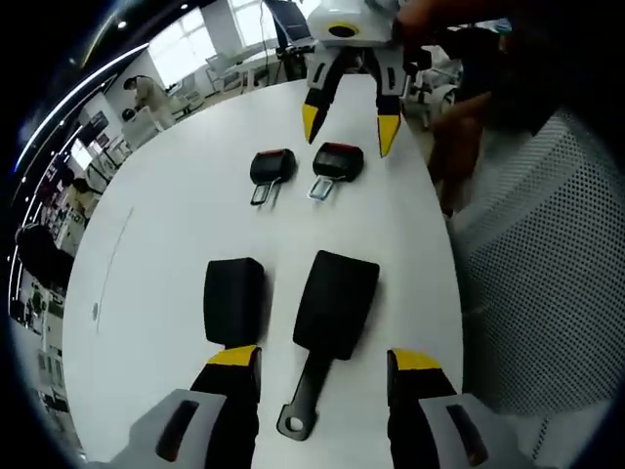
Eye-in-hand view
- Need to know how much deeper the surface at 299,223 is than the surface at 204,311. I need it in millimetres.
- Something like 56 mm.
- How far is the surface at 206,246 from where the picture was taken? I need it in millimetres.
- Maybe 215 mm.
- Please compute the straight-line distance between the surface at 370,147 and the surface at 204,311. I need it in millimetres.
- Roughly 270 mm.
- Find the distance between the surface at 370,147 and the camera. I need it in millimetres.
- It's about 249 mm away.
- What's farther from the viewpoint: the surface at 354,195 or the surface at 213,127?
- It's the surface at 213,127.
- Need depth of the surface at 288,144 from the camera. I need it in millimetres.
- Approximately 277 mm.
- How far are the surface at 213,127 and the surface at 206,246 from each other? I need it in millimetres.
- Approximately 345 mm.
